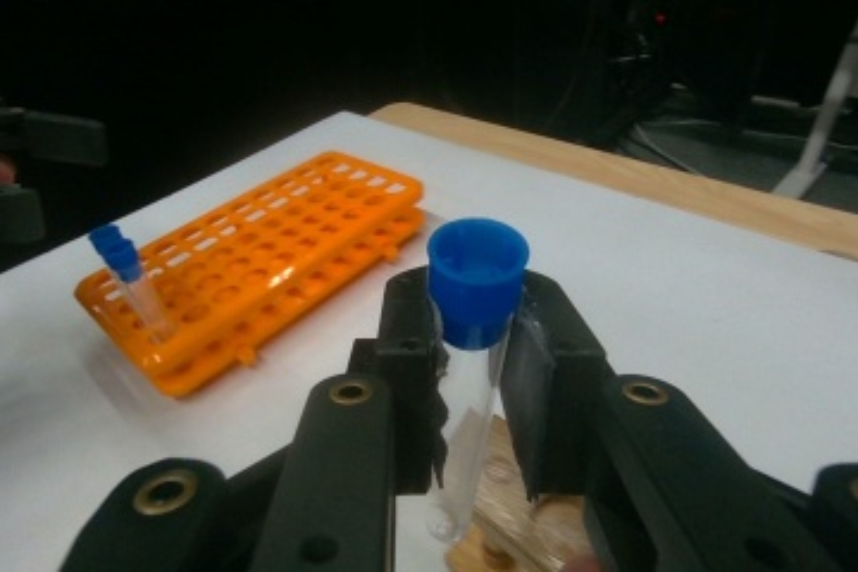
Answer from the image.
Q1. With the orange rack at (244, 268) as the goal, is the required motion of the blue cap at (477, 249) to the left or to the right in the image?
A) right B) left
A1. B

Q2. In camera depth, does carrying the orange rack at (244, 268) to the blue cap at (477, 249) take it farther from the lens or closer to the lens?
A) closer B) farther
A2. A

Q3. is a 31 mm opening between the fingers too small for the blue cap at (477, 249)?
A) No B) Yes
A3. A

